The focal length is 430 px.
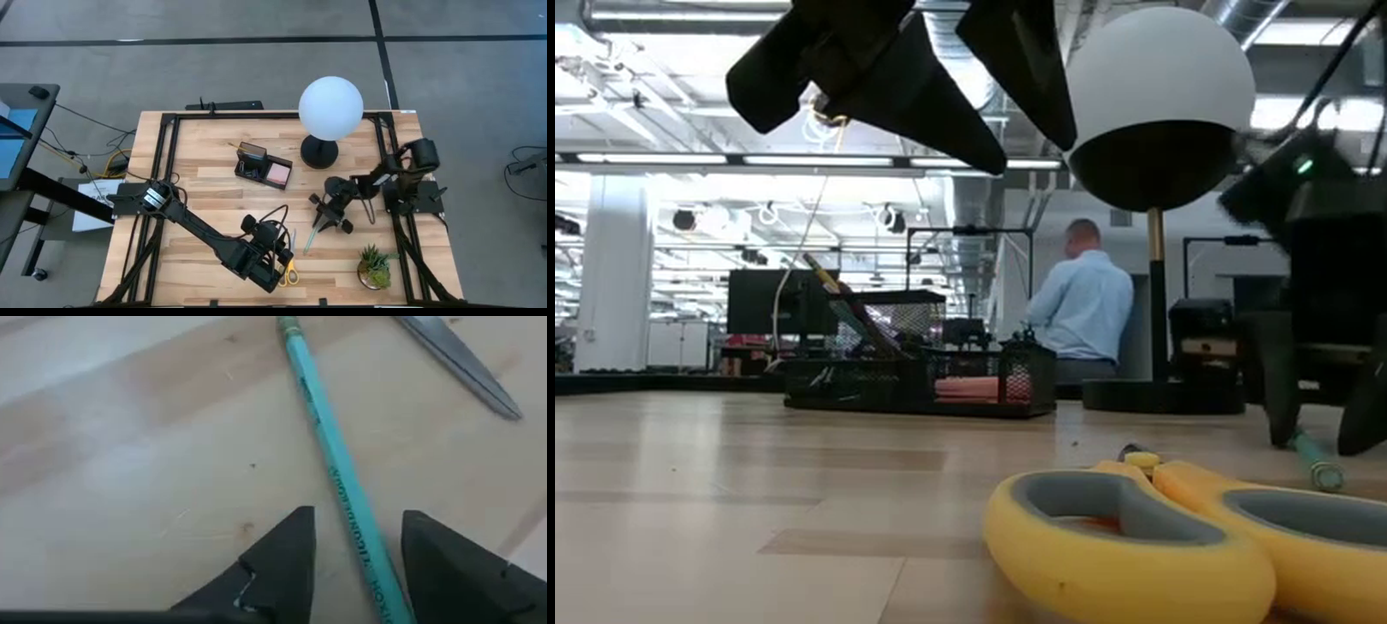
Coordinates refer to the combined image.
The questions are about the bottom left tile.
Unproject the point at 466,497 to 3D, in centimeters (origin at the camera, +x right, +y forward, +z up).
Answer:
(5.2, 11.0, -0.8)

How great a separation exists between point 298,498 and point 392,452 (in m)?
0.03

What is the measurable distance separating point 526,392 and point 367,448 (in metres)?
0.06

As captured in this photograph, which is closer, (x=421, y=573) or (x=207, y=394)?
(x=421, y=573)

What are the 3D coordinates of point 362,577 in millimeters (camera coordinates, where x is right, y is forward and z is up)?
(21, 98, -25)

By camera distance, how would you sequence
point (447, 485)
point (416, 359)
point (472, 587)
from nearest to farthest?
point (472, 587), point (447, 485), point (416, 359)

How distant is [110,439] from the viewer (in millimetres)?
121

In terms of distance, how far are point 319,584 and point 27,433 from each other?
0.308 ft

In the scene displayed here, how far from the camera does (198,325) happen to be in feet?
0.51

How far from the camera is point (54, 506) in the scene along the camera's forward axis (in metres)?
0.11

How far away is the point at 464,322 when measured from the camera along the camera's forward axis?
0.16 metres

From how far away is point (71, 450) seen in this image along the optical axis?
119 millimetres

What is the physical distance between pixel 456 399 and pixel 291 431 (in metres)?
0.06

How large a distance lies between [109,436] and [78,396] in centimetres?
2.4

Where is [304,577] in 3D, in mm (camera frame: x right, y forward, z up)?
(6, 84, -21)

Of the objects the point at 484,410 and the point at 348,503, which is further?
the point at 484,410

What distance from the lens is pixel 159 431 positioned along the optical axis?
123 millimetres

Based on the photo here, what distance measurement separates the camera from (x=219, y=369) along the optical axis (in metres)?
0.14

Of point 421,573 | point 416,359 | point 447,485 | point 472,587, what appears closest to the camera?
point 472,587

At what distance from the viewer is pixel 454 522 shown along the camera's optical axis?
107 millimetres

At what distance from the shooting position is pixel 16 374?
0.14 m

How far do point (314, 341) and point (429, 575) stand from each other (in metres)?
0.10
